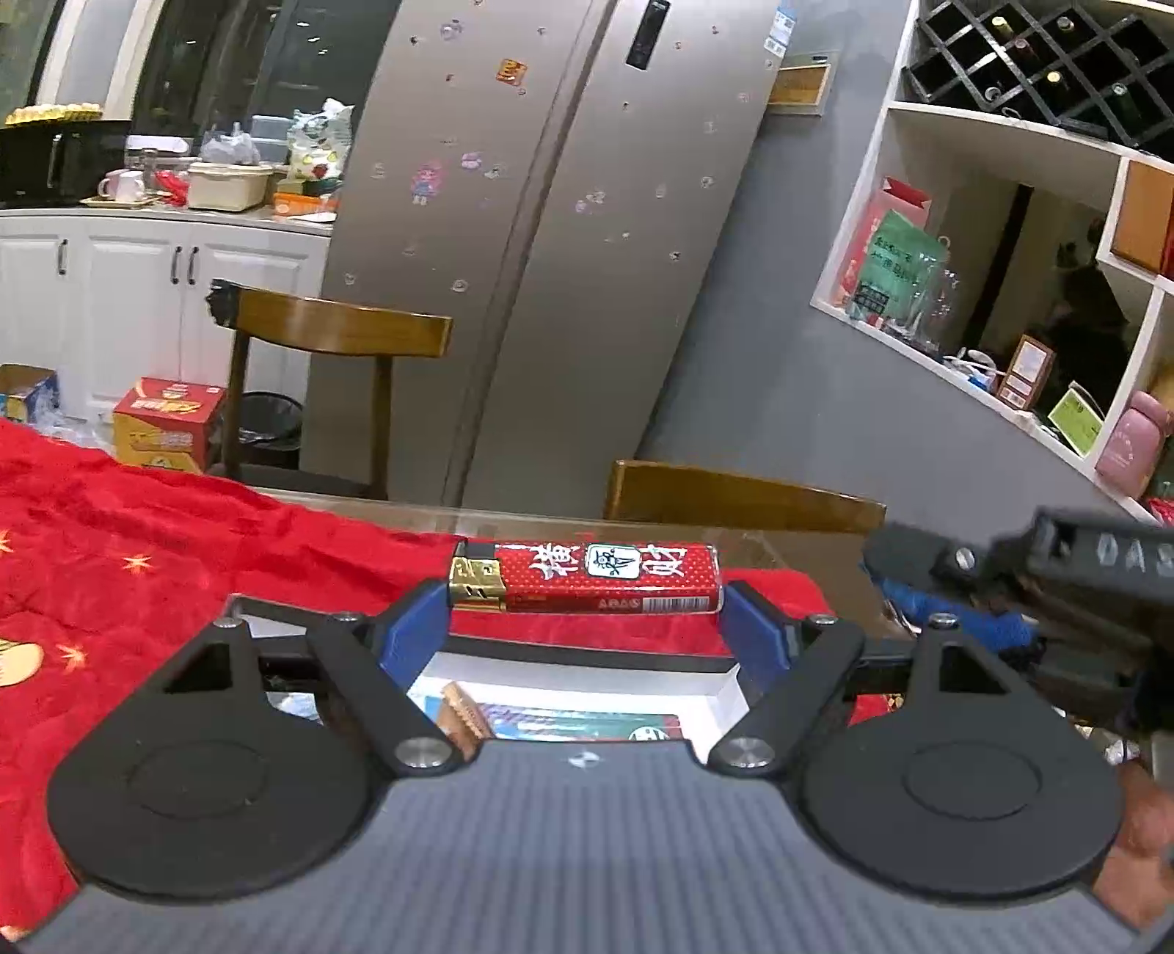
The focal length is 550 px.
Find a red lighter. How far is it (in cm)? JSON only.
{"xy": [527, 574], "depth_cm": 14.0}
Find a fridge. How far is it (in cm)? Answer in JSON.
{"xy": [544, 166], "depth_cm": 112.4}
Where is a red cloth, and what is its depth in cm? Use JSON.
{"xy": [119, 561], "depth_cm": 26.8}
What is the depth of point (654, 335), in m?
1.440
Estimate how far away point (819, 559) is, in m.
0.636
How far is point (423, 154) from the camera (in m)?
1.019
